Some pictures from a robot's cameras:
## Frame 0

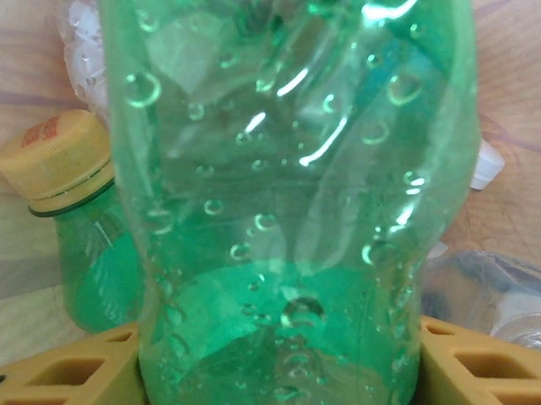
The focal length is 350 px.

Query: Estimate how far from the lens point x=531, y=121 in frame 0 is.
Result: 0.172 meters
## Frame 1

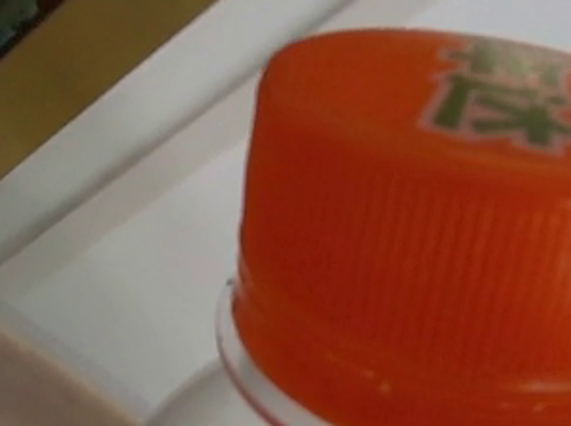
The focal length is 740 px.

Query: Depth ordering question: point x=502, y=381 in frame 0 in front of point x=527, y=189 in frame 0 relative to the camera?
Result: yes
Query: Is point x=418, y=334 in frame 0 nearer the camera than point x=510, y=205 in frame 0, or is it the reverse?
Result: point x=418, y=334 in frame 0
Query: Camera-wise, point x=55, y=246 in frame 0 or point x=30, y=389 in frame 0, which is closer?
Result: point x=30, y=389 in frame 0
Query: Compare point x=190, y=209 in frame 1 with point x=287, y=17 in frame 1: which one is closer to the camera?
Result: point x=287, y=17 in frame 1
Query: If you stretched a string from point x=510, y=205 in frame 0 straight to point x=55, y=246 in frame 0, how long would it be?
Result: 0.329 meters
